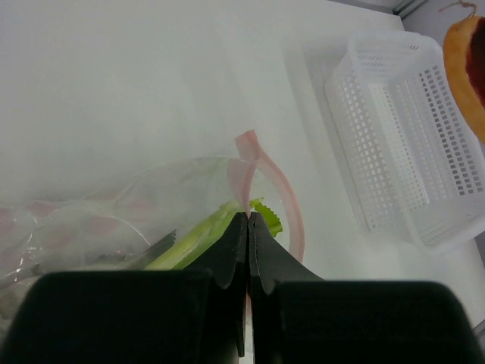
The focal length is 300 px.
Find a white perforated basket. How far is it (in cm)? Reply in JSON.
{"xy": [414, 157], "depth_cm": 60.0}
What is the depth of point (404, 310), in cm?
3.1
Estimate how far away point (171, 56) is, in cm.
40.3
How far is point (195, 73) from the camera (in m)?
0.415
